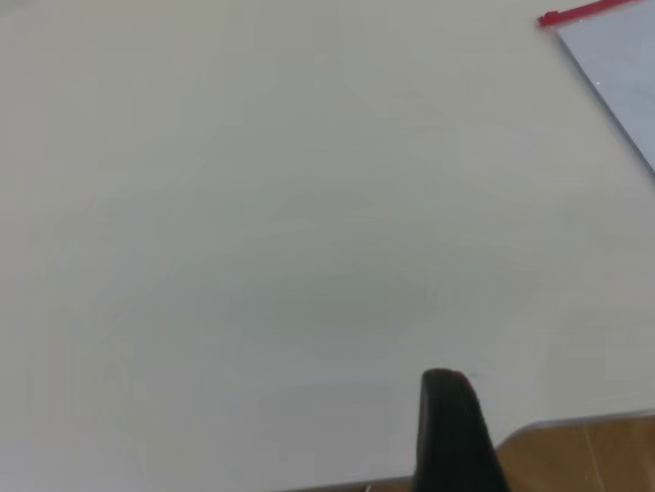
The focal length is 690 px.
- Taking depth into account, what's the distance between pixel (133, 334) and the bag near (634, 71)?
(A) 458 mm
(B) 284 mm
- A
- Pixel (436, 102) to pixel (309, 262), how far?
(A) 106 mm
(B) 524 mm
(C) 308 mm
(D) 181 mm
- D
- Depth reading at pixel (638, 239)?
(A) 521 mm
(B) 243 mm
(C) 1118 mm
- A
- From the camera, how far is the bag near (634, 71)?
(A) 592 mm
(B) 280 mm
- A
